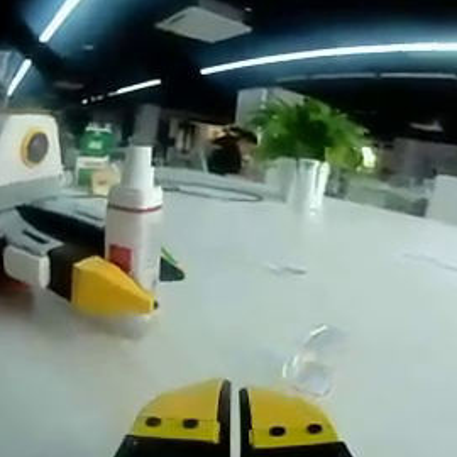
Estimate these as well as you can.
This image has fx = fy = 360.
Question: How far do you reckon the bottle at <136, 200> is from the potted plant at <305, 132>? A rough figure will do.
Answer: Straight line: 807 millimeters.

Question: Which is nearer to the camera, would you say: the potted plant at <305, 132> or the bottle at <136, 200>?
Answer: That's the bottle.

